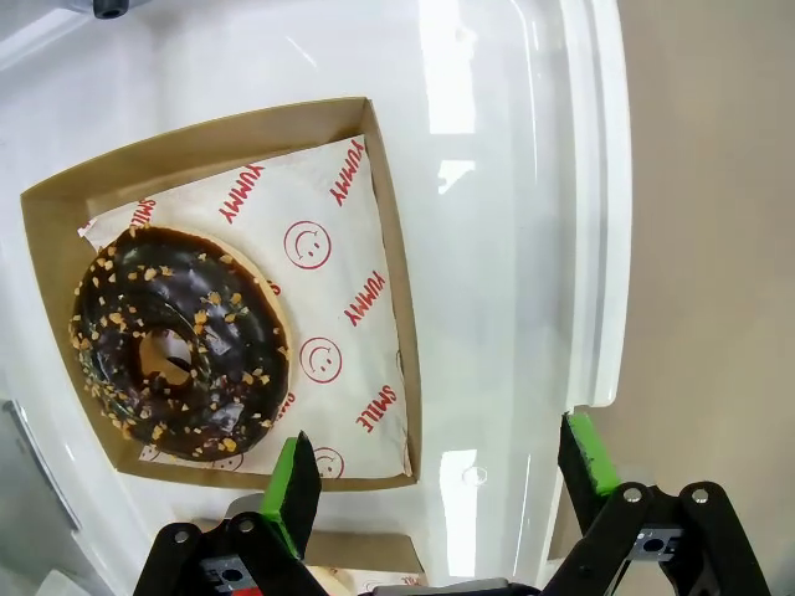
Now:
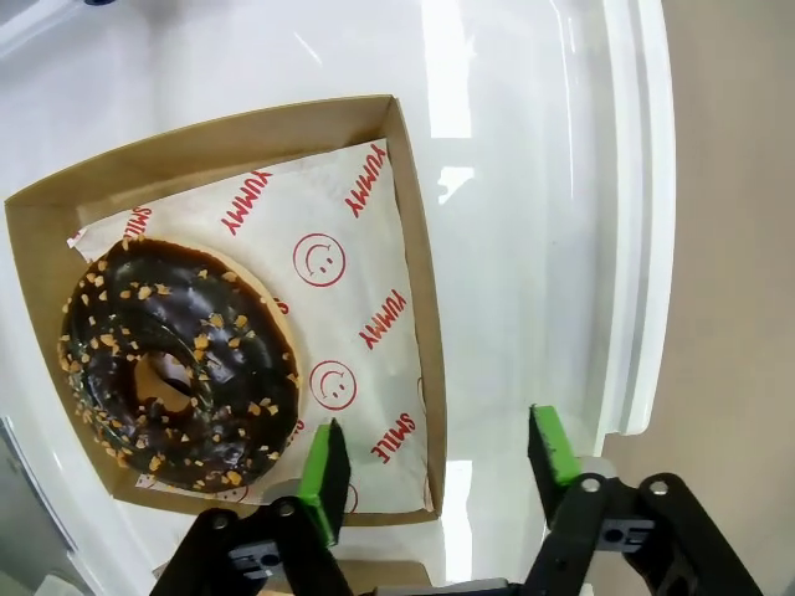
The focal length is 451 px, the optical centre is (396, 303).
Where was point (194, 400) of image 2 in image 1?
[194, 372]
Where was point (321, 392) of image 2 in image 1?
[310, 367]
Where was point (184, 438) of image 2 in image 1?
[184, 408]
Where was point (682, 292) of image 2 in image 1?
[648, 274]
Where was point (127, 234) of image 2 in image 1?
[133, 223]
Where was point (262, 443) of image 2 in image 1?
[255, 411]
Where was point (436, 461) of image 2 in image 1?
[414, 430]
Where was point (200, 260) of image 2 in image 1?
[200, 244]
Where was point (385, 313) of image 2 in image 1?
[367, 292]
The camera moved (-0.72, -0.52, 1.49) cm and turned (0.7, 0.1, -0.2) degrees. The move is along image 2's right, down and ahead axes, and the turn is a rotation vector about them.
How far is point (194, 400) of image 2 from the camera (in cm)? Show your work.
Same point in image 1: (194, 372)
Lens distortion: too large to triangulate
Depth by eye ≈ 13.3 cm
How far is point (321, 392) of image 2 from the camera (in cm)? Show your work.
Same point in image 1: (310, 367)
Lens distortion: small
Corrected for the turn = (310, 367) rotated by (-0.7, -0.1, 0.2) degrees = (309, 372)
Disparity in y = 372 − 392 = -20 px
Pixels from centre = 372 − 303 = 69 px
Depth = (focal length × move down − pixels from centre × move ahead) / disparity = (451 × (-0.52) − 69 × 1.49) / (-20) = (-234.52 − 102.81) / (-20) = -337.33 / (-20) = 16.9 cm
